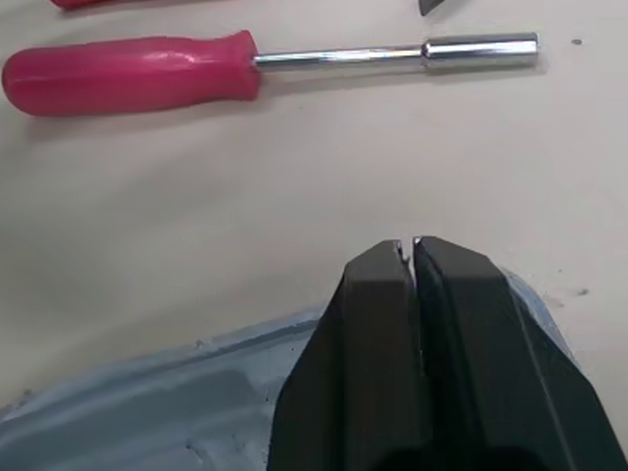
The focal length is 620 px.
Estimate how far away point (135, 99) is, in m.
0.22
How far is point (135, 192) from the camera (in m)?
0.20
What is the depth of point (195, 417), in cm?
13.5
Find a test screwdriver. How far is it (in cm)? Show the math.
Pixel: (145, 72)
Opposite edges: (4, 87), (536, 39)
Size in pixels = sqrt((536 - 4)^2 + (87 - 39)^2) = 534 px
Physical size: about 18.5 cm
Depth = focal length * physical size / size in pixels = 620 * 18.5 / 534 = 21.5 cm
